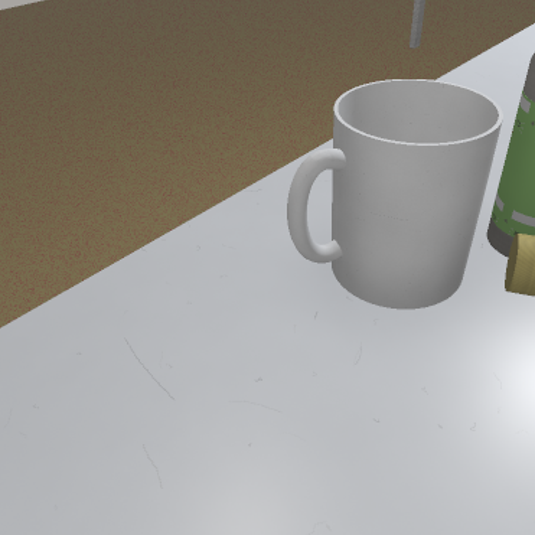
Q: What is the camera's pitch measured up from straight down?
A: 50°.
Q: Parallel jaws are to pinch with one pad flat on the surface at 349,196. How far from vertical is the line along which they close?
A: 89°.
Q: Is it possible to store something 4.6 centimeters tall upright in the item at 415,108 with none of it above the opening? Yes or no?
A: Yes.
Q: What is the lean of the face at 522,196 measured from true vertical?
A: 0°.
